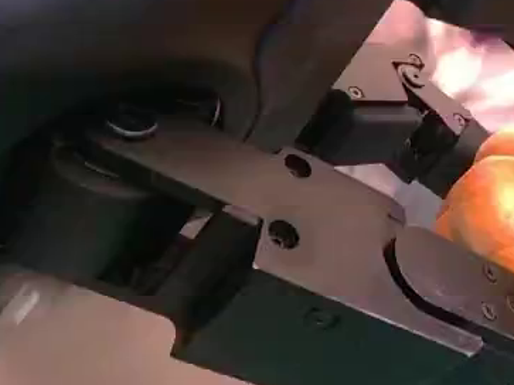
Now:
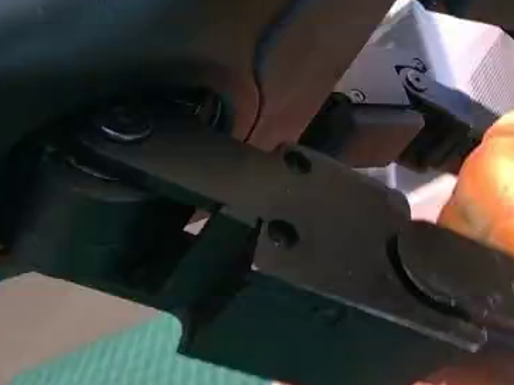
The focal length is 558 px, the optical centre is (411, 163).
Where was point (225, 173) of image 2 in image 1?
on the gripper
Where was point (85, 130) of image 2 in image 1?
on the gripper
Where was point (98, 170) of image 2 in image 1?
on the gripper
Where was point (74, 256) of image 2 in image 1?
on the gripper
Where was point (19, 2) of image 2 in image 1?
on the gripper
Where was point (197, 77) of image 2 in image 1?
on the gripper
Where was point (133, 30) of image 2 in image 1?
on the gripper
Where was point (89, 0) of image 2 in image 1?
on the gripper
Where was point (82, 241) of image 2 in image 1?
on the gripper
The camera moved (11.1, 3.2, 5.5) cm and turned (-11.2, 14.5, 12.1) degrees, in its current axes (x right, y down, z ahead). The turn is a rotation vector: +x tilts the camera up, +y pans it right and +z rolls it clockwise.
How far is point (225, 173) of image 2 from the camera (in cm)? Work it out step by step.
Match in image 1: it moves with the camera, so can't triangulate
Estimated depth: about 6.4 cm
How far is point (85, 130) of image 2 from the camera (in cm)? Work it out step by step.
Match in image 1: it moves with the camera, so can't triangulate
Estimated depth: about 5.7 cm
